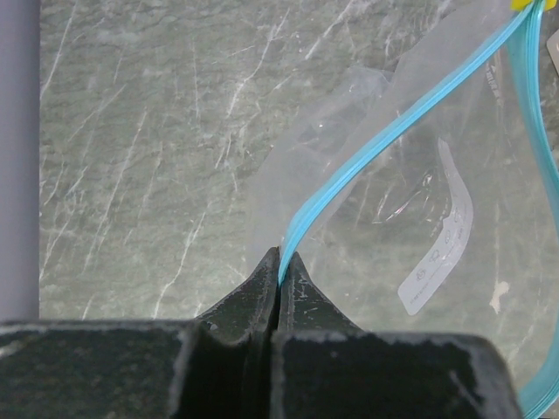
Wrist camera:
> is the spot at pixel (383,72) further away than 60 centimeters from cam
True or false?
false
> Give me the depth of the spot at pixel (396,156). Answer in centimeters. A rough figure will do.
38 centimeters
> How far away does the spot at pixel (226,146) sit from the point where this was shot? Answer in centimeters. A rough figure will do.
41 centimeters
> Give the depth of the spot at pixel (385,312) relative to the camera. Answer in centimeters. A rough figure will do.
38 centimeters
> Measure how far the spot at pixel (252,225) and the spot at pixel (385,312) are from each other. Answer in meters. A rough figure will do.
0.17 meters
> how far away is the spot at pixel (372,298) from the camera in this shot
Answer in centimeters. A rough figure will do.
38 centimeters
